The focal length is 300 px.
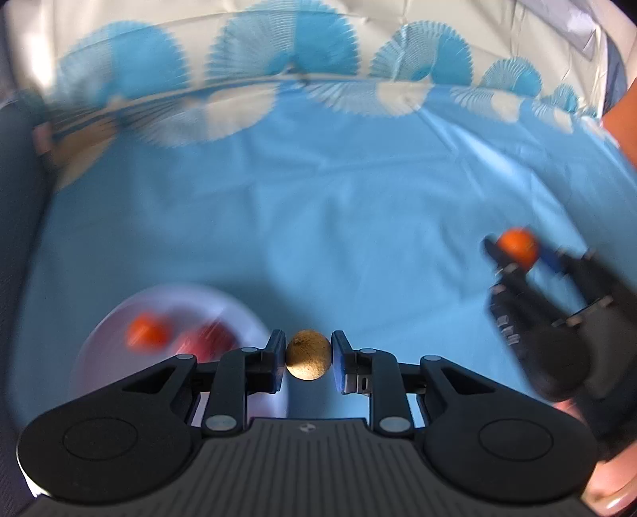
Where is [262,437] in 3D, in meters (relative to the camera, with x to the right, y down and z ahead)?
(-0.010, 0.037, 0.055)

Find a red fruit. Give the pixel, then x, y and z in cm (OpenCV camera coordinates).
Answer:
(209,338), at (-8.4, 6.1, 23.4)

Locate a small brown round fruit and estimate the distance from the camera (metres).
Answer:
(309,355), 0.130 metres

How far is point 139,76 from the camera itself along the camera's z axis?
1.136ft

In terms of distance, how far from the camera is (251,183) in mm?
348

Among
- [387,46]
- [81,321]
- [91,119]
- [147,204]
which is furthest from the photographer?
[387,46]

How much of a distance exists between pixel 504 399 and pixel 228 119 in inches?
18.63

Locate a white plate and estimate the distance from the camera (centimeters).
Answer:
(120, 314), 23.1 centimeters

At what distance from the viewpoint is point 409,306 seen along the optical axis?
0.910 feet

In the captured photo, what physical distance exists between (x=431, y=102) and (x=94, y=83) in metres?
0.605

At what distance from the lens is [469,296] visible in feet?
0.931

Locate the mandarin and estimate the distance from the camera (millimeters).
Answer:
(516, 243), 199 millimeters

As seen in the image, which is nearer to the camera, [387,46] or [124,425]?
[124,425]

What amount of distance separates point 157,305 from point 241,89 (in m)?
0.380

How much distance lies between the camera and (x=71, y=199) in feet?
1.084

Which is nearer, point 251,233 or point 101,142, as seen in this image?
point 251,233

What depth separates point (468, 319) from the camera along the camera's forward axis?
27.1cm

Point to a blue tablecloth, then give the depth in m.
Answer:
(339, 207), 0.335 m

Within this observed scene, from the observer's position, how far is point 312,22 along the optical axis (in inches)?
14.48

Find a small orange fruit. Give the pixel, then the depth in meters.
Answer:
(146, 331), 0.221 meters

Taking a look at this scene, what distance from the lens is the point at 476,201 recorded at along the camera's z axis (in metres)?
0.354

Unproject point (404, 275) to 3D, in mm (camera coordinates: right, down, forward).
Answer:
(97, 10, 294)

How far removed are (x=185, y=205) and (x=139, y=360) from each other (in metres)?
0.187
